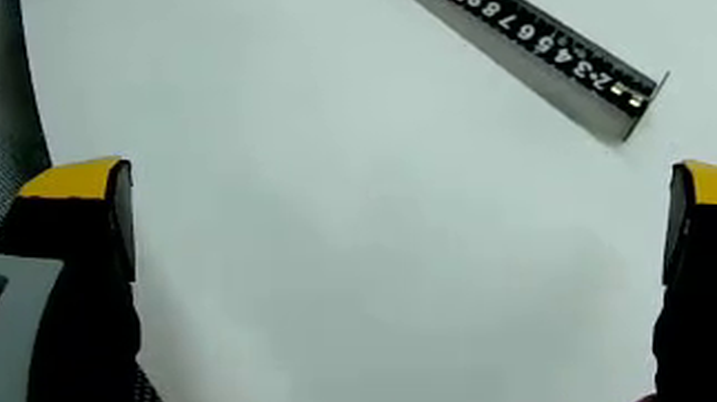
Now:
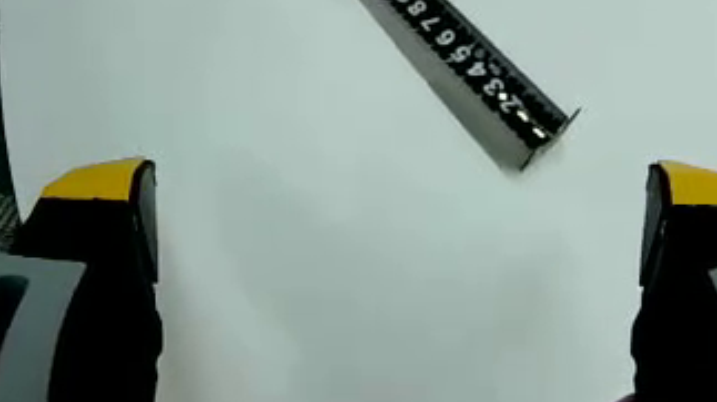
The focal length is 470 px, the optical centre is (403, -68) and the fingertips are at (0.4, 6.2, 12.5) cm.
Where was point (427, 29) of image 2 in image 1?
[507, 28]
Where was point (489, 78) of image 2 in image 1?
[576, 62]
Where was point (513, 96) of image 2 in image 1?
[603, 74]
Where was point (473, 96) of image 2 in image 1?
[566, 80]
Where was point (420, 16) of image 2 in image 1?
[496, 16]
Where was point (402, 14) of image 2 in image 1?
[479, 17]
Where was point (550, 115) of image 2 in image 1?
[640, 85]
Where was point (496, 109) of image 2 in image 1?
[591, 88]
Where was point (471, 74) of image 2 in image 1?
[559, 61]
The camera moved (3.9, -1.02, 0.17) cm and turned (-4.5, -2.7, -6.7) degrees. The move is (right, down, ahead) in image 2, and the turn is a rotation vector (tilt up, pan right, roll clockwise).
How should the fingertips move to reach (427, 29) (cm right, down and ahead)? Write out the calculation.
Same point in image 1: (507, 28)
Lens distortion: small
Corrected for the turn = (507, 28) rotated by (4.5, 2.7, 6.7) degrees = (519, 4)
Parallax in x = 519 - 427 = 92 px
Pixels from centre = 519 - 403 = 116 px
Depth = (focal length * move right - pixels from centre * move ahead) / parallax = (470 * 3.9 - 116 * 0.17) / 92 = (1833 - 19.72) / 92 = 1813.28 / 92 = 19.7 cm
Right of the camera = (x - centre x) * depth / focal length = (427 - 403) * 19.7 / 470 = 1.0 cm
Down from the camera = (y - centre y) * depth / focal length = (29 - (-68)) * 19.7 / 470 = 4.1 cm
Offset = (right, down, depth) - fingertips = (1.0, 4.1, 19.7) - (0.4, 6.2, 12.5) = (0.6, -2.1, 7.2) cm
If I closed now, would that point be between the fingertips? no
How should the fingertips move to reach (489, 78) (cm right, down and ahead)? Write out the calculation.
Same point in image 1: (576, 62)
Lens distortion: too large to triangulate
Estimated depth ~ 17.6 cm
Right of the camera ~ 3.4 cm
Down from the camera ~ 5.8 cm
Offset = (right, down, depth) - fingertips = (3.4, 5.8, 17.6) - (0.4, 6.2, 12.5) = (3.0, -0.4, 5.1) cm
If I closed now, would that point be between the fingertips? no
